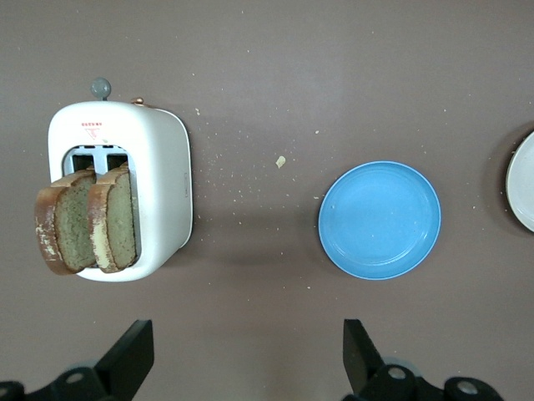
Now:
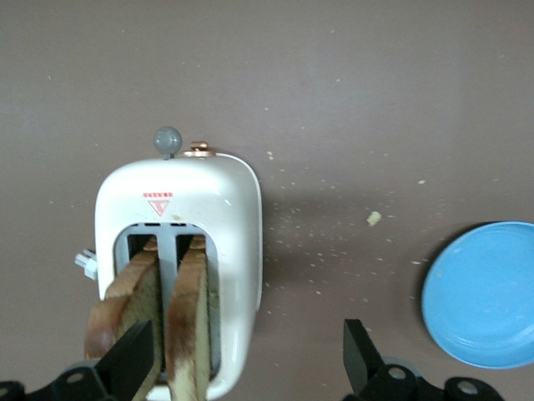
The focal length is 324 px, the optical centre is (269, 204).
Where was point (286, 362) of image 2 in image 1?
[217, 281]
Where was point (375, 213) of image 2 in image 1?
[281, 157]
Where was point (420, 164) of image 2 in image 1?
[315, 117]
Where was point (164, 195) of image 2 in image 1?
[96, 124]
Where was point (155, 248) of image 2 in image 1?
[93, 166]
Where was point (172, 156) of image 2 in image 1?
[104, 99]
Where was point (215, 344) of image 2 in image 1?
[138, 235]
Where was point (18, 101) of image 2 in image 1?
out of view
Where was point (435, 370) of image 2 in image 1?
[336, 286]
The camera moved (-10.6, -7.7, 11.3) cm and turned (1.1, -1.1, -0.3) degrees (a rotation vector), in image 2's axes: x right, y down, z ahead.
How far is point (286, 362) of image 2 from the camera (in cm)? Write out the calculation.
In image 1: (217, 281)
Lens distortion: small
With the camera's turn undone = (217, 281) rotated by (-1.1, 1.1, 0.3) degrees = (223, 287)
Disparity in y = 287 - 362 = -75 px
Pixels from centre = 287 - 204 = 83 px
Depth = (focal length * move down - pixels from centre * move ahead) / disparity = (324 * (-7.7) - 83 * 11.3) / (-75) = (-2494.8 - 937.9) / (-75) = -3432.7 / (-75) = 45.8 cm
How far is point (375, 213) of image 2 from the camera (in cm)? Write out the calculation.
In image 1: (281, 157)
Lens distortion: small
With the camera's turn undone = (281, 157) rotated by (-1.1, 1.1, 0.3) degrees = (287, 163)
Disparity in x = 287 - 375 = -88 px
Pixels from centre = 287 - 269 = 18 px
Depth = (focal length * move right - pixels from centre * move ahead) / disparity = (324 * (-10.6) - 18 * 11.3) / (-88) = (-3434.4 - 203.4) / (-88) = -3637.8 / (-88) = 41.3 cm
